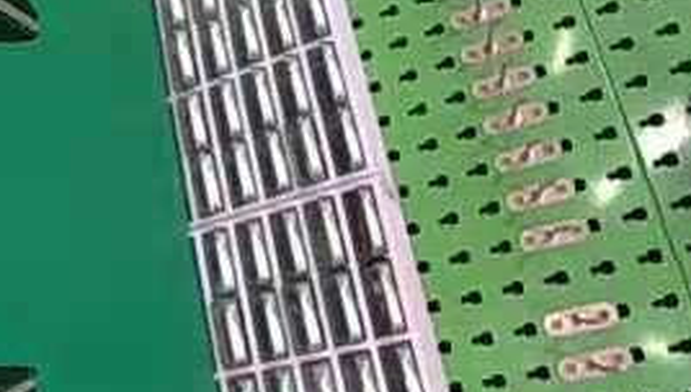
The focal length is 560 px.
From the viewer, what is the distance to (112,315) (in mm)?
450

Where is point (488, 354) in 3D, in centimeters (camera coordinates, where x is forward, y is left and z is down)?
(67.9, -16.8, 18.9)

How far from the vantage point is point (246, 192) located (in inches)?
24.37

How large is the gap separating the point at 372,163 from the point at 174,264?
23.6cm

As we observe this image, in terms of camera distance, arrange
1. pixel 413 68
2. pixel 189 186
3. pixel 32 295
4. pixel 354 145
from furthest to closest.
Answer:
pixel 413 68 > pixel 189 186 > pixel 354 145 > pixel 32 295

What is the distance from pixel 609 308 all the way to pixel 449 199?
0.216 meters

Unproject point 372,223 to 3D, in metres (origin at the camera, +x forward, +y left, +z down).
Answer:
(0.577, -0.026, 0.028)

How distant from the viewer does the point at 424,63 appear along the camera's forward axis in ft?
2.485

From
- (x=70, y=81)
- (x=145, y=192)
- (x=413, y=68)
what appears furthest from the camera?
(x=413, y=68)

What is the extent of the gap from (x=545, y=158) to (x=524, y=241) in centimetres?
10.3

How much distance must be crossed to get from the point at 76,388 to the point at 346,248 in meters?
0.288

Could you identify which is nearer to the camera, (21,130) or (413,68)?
(21,130)

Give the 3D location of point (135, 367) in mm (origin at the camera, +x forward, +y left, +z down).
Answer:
(461, 181, 148)

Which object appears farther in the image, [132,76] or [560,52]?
[560,52]

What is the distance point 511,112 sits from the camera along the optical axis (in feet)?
2.360

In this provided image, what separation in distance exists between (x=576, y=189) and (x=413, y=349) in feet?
0.980

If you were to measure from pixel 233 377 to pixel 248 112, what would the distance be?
0.296 metres

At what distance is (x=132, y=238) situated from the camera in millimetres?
513

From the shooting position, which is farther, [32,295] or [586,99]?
[586,99]

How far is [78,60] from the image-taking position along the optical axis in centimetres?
50.4

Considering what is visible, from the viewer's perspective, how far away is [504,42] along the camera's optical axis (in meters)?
0.736

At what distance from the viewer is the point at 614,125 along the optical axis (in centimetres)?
69.0

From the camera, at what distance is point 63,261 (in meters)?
0.410
